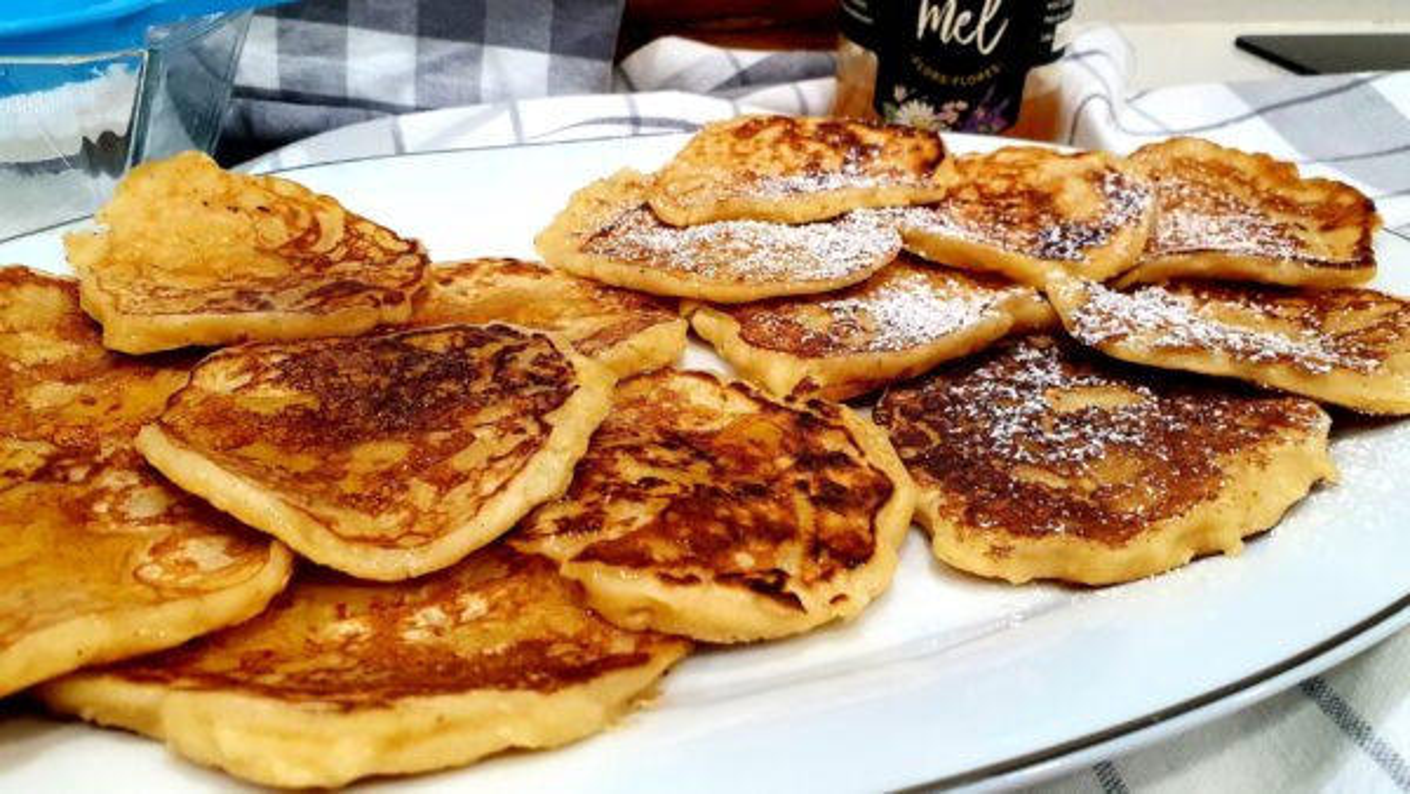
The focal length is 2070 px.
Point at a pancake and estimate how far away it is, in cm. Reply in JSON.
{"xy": [381, 442], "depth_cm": 40.6}
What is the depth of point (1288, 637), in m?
0.39
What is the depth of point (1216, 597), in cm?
40.3
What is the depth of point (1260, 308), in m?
0.49
